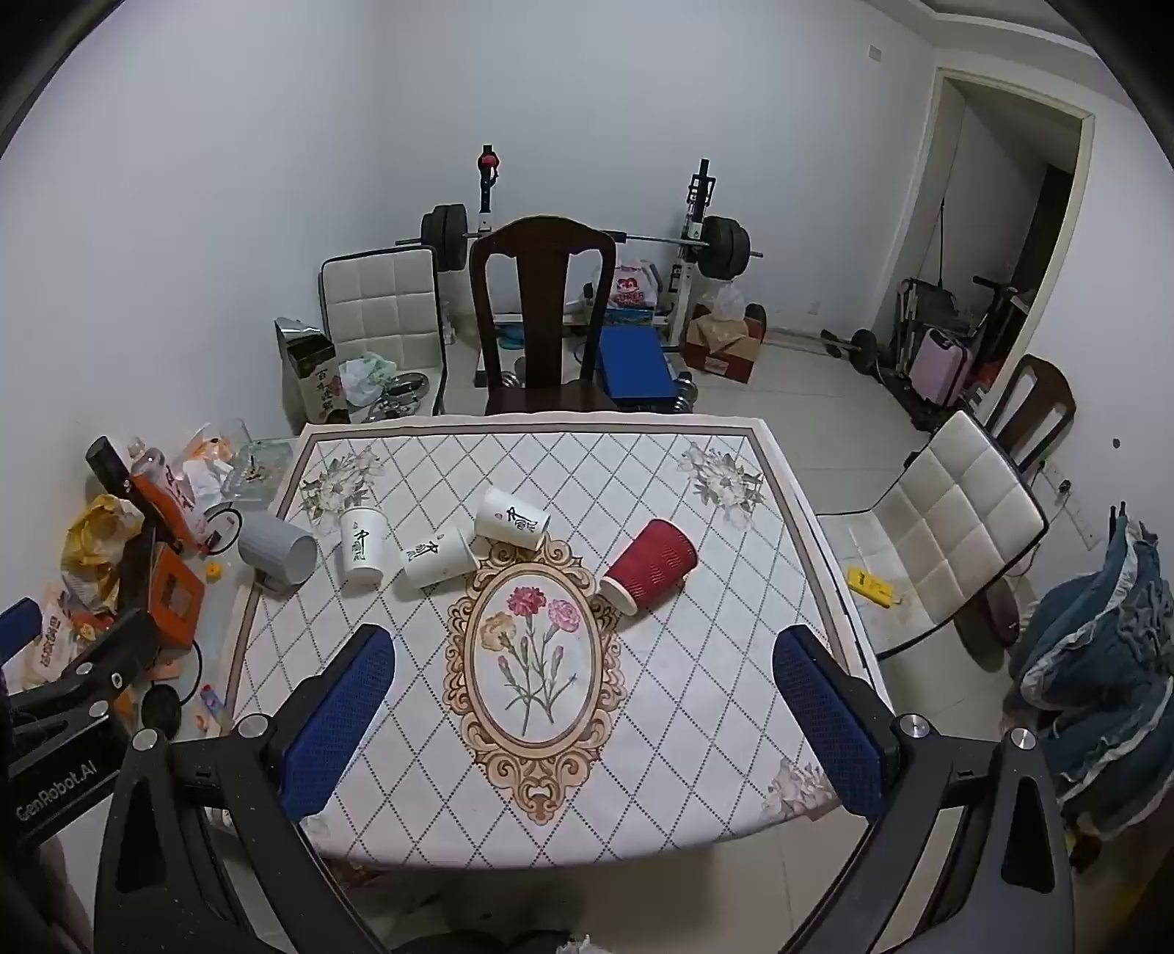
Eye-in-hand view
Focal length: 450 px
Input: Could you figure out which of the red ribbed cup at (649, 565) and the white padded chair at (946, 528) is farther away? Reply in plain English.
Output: The white padded chair is the more distant one.
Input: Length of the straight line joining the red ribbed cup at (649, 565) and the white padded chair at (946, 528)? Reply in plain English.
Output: Looks like 0.891m.
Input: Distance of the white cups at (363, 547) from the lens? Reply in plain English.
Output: 0.543m.
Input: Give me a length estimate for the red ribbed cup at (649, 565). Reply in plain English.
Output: Approximately 0.128m.
